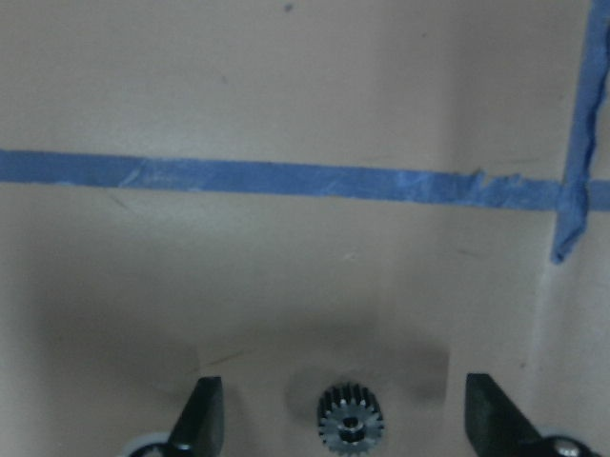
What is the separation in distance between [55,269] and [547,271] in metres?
0.16

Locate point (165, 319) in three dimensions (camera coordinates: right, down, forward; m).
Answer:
(-0.048, 0.030, 0.149)

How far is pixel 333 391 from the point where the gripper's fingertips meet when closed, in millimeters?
8

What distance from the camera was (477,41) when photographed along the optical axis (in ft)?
0.43

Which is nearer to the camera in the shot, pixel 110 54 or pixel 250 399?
pixel 110 54

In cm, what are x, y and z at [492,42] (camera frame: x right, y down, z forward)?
(5.5, -5.6, 13.2)

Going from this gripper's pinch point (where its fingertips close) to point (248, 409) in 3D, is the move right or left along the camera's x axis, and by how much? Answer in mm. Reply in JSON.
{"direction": "left", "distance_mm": 33}

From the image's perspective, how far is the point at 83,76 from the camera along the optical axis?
0.13 metres

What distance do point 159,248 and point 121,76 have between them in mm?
54

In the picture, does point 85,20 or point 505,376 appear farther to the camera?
point 505,376

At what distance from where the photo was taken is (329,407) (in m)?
0.15

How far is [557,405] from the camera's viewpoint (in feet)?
0.51

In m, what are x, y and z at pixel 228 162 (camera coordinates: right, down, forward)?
(-0.025, -0.021, 0.139)

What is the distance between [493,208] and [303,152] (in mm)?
63

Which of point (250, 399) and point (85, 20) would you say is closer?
point (85, 20)

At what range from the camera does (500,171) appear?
5.50 inches

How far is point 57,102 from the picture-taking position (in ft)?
0.44

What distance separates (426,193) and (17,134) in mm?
129

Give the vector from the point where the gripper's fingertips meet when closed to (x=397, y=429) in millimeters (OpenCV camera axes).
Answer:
(20, 13, -3)

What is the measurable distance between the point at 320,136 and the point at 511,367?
0.10 meters

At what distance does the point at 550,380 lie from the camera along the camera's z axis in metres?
0.15

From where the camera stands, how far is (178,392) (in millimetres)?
154

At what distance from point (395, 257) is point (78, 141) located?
107mm

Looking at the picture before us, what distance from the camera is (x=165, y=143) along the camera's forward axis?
0.451 feet
